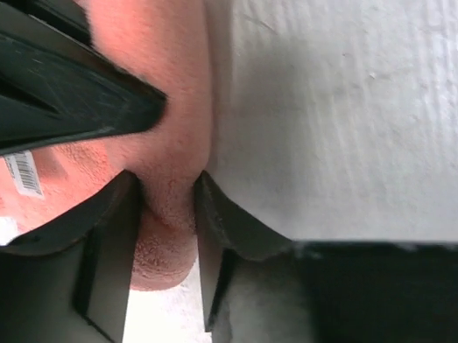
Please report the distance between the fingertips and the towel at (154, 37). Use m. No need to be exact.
0.06 m
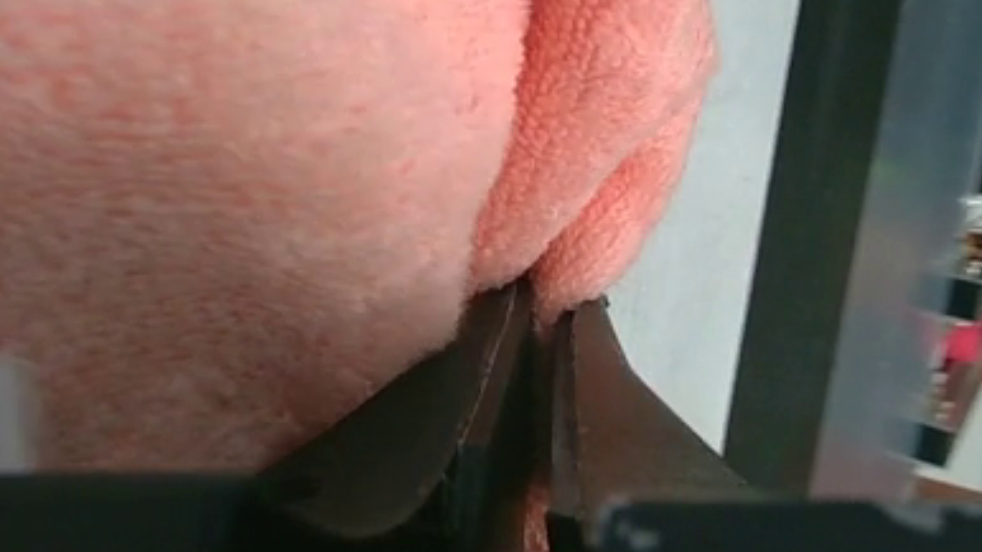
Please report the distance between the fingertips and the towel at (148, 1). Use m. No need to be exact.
0.08 m
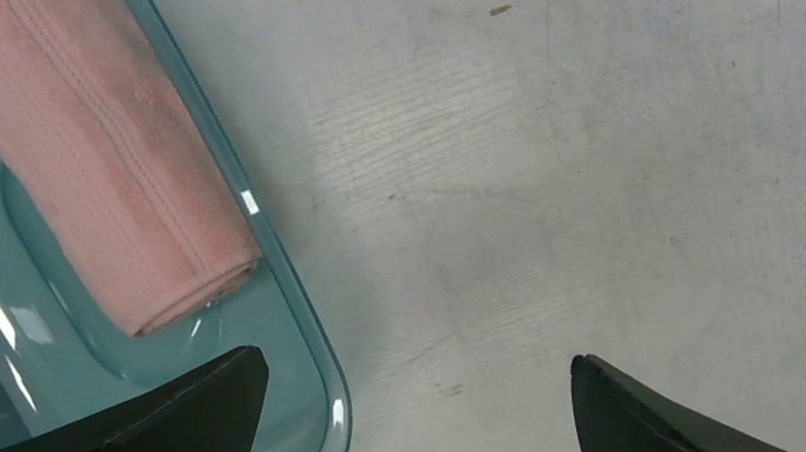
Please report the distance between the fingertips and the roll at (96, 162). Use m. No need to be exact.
0.21 m
